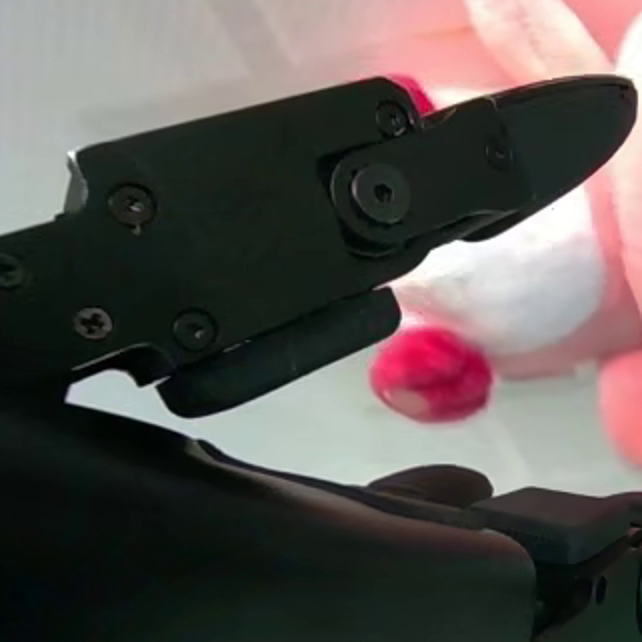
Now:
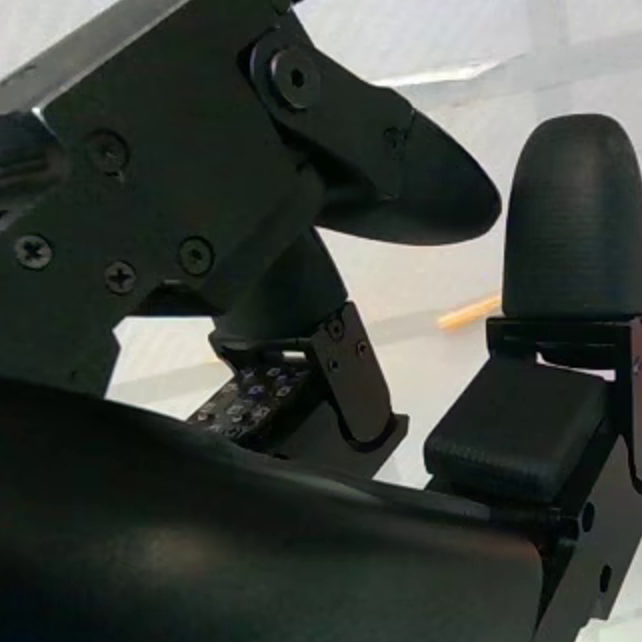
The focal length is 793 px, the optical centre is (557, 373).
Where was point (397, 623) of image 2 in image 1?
on the gripper
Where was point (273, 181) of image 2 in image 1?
on the gripper
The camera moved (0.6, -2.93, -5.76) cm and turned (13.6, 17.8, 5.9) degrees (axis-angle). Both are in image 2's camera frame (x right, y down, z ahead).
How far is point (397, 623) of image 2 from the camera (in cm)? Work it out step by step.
Match in image 1: it moves with the camera, so can't triangulate
Estimated depth ≈ 7.5 cm
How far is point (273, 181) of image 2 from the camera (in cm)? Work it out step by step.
Match in image 1: it moves with the camera, so can't triangulate
Estimated depth ≈ 8.7 cm
